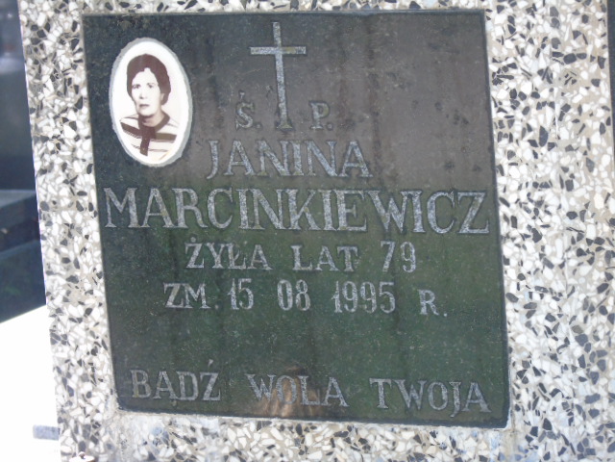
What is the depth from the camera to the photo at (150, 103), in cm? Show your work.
Opposite edges: (142, 38), (158, 167)
Real size across the line of sight ≈ 12.0 cm
Size in pixels = √((158 - 142)² + (167 - 38)²) = 130 px
Focal length ≈ 3780 px
Depth = focal length · real size / size in pixels = 3780 · 12.0 / 130 = 348.9 cm
